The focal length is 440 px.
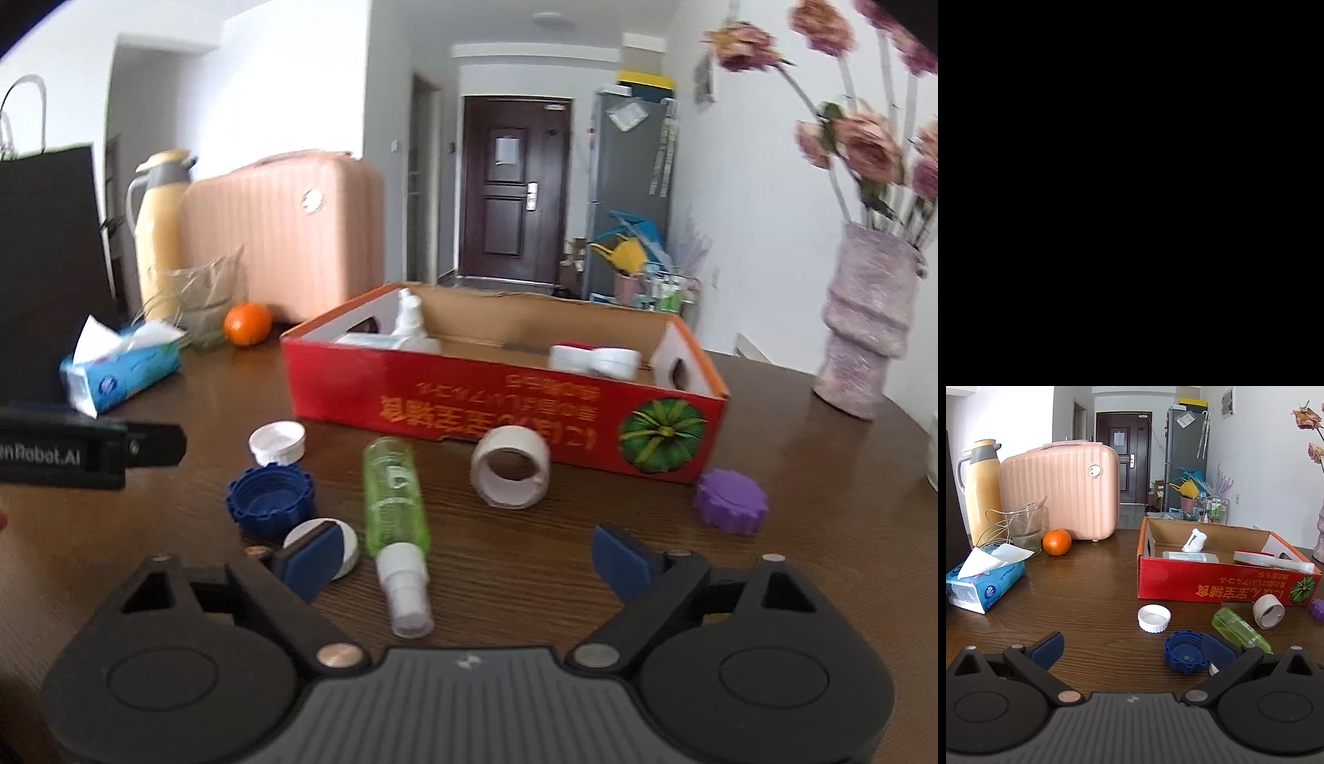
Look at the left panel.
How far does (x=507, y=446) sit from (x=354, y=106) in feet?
9.502

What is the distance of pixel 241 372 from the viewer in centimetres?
43.4

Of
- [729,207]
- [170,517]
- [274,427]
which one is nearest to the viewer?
[170,517]

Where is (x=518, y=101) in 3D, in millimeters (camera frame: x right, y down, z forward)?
(507, -3398, 3655)

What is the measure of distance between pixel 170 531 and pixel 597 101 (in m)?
3.174

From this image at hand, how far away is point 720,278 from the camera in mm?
1528

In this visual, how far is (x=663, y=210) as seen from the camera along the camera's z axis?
248.4cm

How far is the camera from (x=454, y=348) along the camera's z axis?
0.498 m

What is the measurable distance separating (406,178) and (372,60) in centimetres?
114.2

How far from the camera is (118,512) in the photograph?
227 mm

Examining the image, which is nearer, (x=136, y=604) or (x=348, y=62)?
(x=136, y=604)

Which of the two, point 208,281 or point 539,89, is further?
point 539,89

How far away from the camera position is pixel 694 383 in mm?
315

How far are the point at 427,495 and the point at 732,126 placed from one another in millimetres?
1938

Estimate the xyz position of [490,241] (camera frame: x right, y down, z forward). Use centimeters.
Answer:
(22.0, -200.8, 452.1)

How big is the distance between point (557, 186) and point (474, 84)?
147.9 cm

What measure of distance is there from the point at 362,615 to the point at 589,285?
10.027 feet

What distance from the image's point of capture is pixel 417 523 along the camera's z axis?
0.210 metres

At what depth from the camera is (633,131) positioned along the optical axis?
226.1cm

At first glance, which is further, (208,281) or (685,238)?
(685,238)

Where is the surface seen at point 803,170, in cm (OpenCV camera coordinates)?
(91.1, -69.3, 77.4)

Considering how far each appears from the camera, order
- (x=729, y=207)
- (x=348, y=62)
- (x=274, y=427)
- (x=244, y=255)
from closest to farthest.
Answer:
1. (x=274, y=427)
2. (x=244, y=255)
3. (x=729, y=207)
4. (x=348, y=62)

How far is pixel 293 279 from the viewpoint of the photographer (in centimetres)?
52.4
